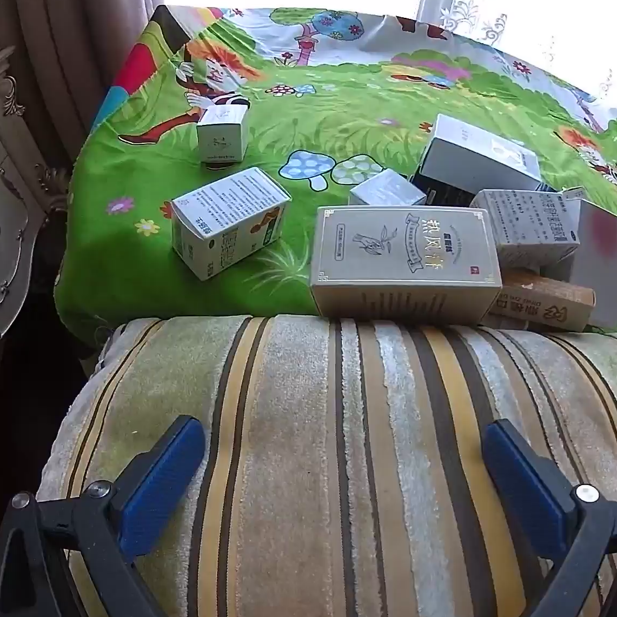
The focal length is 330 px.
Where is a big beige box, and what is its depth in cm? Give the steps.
Pixel: (406, 268)
Endpoints: (310, 262), (499, 266)
Size in pixels = sqrt((499 - 310)^2 + (266 - 262)^2) = 189 px
Actual size ≈ 9.6 cm
Depth = focal length * actual size / size in pixels = 330 * 9.6 / 189 = 16.8 cm
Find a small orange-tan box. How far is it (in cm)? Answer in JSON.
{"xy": [544, 306], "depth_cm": 18.3}
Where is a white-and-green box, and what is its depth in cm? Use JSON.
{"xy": [231, 222], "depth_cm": 17.4}
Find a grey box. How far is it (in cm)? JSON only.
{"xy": [528, 225], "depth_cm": 17.8}
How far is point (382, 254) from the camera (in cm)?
16.2
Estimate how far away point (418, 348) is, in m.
0.14
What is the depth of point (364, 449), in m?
0.10
